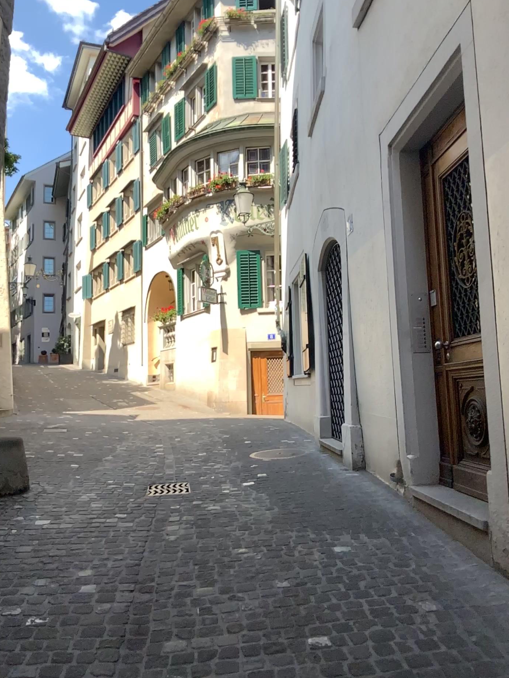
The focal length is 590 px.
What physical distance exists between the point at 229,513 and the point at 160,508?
22.2 inches

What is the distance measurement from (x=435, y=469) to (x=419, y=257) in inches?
63.6

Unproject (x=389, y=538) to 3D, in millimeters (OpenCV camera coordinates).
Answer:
(826, 1226, 3617)

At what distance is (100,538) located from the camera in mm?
3810

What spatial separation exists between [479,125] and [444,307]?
1.44m

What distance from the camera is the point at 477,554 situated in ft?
10.6

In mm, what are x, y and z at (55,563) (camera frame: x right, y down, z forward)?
(-1135, 1283, 3372)

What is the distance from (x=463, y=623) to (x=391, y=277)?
8.79 feet

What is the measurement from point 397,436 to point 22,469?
3.09 metres

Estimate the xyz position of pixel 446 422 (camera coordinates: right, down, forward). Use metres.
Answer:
(1.36, 0.59, 4.14)

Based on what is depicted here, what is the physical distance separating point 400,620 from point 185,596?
105cm

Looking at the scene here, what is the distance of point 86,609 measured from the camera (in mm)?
2810

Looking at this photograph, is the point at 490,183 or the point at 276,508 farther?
the point at 276,508

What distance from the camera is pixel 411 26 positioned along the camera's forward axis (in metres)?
4.04

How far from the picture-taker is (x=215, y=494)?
492 centimetres

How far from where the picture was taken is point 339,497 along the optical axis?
465 centimetres

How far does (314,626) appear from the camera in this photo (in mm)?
2550

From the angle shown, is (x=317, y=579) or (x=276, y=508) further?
(x=276, y=508)

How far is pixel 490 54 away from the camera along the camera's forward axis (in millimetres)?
2890

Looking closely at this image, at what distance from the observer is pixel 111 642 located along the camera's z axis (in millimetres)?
2500
